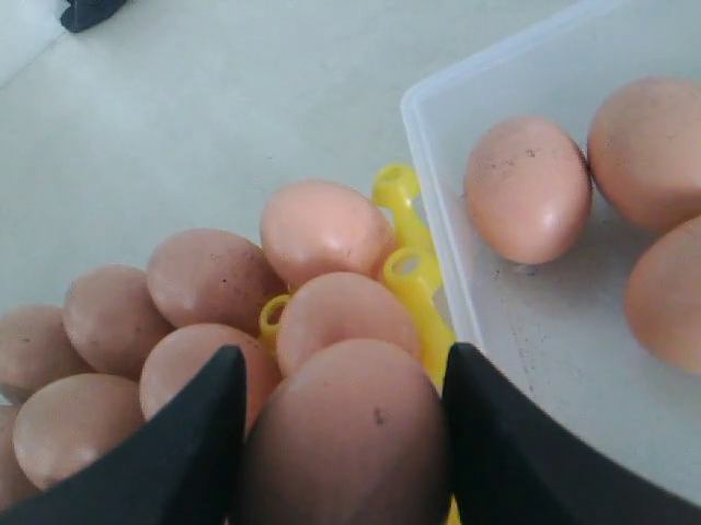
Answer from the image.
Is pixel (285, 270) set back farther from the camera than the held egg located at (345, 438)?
Yes.

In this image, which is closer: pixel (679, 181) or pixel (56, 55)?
Pixel (679, 181) is closest.

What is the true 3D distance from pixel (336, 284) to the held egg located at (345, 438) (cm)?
Straight line: 6.5 cm.

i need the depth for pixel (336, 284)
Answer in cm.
15.3 cm.

